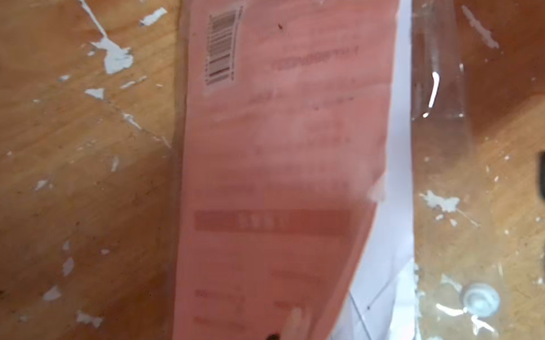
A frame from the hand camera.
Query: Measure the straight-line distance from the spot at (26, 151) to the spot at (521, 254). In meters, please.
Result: 0.203 m.
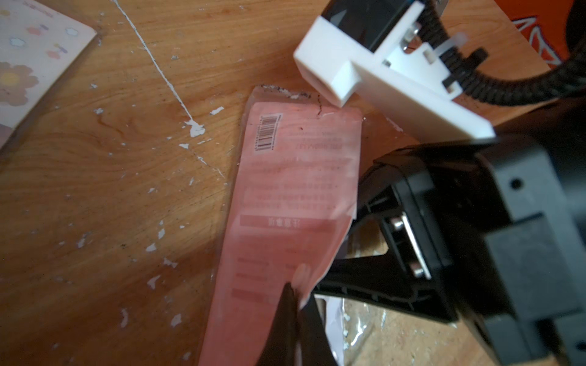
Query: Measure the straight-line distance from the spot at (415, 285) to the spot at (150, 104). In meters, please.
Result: 0.185 m.
